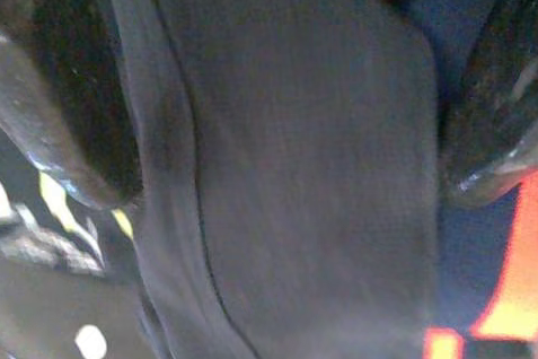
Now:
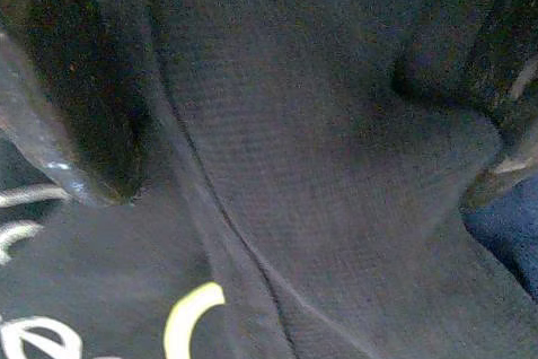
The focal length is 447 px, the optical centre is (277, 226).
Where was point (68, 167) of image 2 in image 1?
on the gripper
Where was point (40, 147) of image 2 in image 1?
on the gripper
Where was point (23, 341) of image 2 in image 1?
out of view
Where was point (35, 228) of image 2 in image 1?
out of view
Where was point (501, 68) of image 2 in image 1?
on the gripper
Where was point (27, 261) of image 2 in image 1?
out of view
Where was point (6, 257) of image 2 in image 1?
out of view
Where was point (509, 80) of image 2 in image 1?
on the gripper
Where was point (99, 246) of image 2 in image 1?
out of view
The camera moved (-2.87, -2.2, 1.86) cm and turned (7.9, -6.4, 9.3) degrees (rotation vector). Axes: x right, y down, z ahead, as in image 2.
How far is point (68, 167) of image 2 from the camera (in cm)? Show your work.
Match in image 1: it moves with the camera, so can't triangulate
Estimated depth: about 7.3 cm
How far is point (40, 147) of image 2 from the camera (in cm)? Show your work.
Match in image 1: it moves with the camera, so can't triangulate
Estimated depth: about 6.8 cm
